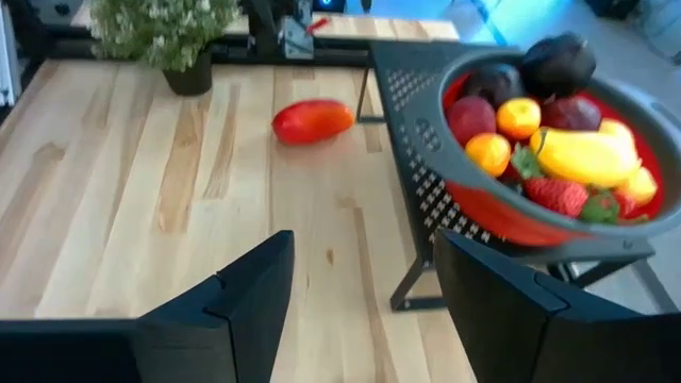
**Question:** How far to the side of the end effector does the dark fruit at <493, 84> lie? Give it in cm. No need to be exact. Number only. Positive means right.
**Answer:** +12

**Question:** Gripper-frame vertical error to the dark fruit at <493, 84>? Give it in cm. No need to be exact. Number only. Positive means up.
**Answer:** +4

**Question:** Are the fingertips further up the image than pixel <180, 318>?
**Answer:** yes

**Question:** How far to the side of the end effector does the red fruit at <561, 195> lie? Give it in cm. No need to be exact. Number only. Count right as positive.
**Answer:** +13

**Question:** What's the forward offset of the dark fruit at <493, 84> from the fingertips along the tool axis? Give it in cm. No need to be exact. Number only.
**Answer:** 20

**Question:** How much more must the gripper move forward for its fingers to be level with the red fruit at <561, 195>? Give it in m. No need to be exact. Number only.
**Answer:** 0.11

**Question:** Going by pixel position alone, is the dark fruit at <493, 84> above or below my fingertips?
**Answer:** above

